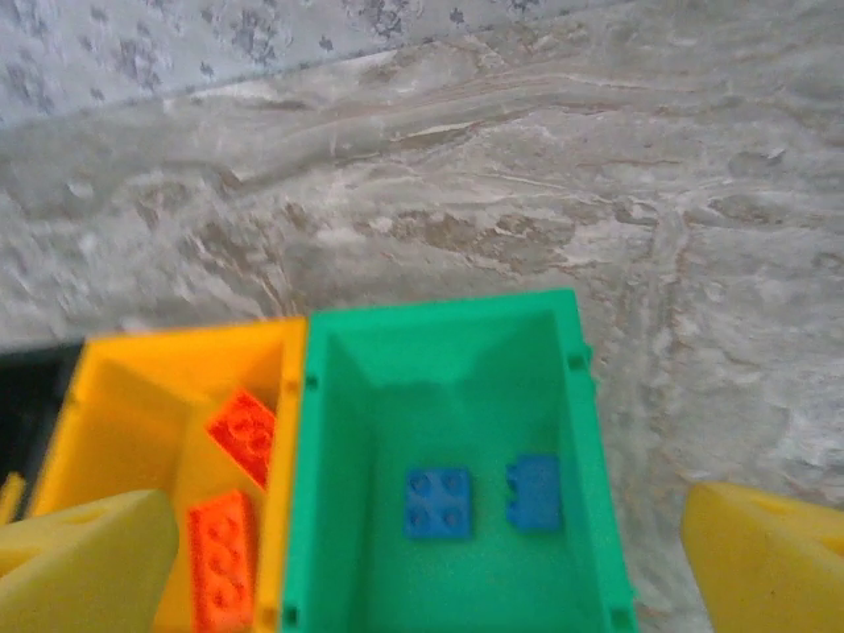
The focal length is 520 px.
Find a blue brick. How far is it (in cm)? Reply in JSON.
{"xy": [438, 493], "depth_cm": 24.5}
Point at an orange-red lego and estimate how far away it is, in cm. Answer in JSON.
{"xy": [220, 524], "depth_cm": 27.0}
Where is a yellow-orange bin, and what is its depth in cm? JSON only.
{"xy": [145, 392], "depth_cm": 28.2}
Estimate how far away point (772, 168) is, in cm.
31.8
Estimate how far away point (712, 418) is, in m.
0.258
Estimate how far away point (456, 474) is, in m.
0.247
